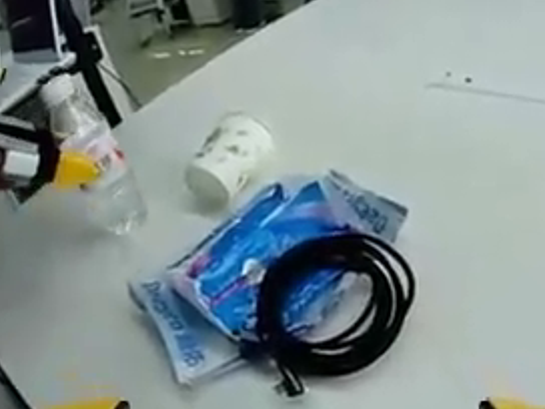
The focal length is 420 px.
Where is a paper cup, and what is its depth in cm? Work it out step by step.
Pixel: (235, 153)
Edge pixels: (198, 198), (258, 123)
Span in pixels = sqrt((258 - 198)**2 + (198 - 123)**2) = 96 px
True span ~ 9.7 cm
Distance = focal length * true span / span in pixels = 420 * 9.7 / 96 = 42.4 cm
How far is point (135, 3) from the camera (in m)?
4.276
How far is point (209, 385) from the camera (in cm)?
27.7
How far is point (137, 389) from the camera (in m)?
0.284
